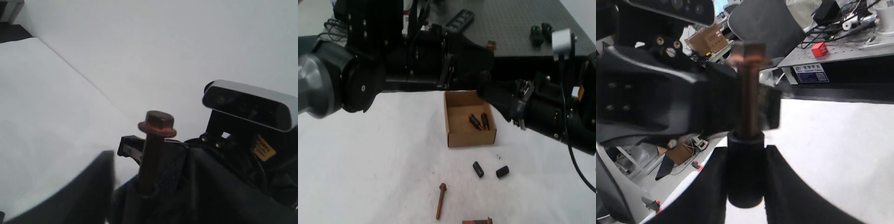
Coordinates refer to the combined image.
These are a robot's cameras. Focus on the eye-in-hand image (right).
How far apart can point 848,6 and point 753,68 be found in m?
0.901

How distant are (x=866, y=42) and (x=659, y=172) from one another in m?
2.632

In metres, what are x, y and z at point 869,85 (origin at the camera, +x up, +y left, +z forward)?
(0.064, -0.299, 0.576)

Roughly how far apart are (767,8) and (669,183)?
74.22 inches

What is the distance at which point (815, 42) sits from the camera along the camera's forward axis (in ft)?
2.582

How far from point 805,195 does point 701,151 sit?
8.385ft

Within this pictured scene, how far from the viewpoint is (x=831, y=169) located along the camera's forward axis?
0.444 m

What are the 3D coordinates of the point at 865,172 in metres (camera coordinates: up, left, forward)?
(-0.099, -0.199, 0.401)

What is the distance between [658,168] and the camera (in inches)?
113.21

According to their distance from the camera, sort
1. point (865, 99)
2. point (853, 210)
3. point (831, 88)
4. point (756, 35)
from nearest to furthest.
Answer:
point (853, 210)
point (865, 99)
point (831, 88)
point (756, 35)

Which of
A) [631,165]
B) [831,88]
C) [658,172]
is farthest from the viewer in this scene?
[631,165]

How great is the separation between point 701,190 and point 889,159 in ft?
1.309

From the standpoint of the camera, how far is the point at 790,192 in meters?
0.084

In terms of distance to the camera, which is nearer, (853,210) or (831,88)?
(853,210)

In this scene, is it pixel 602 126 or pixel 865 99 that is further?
pixel 865 99

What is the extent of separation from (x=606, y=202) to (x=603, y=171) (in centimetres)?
22.7

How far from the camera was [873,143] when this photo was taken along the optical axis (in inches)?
17.11

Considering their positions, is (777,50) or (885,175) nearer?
(885,175)

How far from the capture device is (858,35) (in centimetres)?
65.5

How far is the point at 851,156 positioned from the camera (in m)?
0.441

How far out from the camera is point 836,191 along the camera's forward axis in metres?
0.405

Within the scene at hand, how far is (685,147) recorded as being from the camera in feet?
8.352

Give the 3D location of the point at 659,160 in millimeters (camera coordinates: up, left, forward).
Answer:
(-597, 1049, 2973)
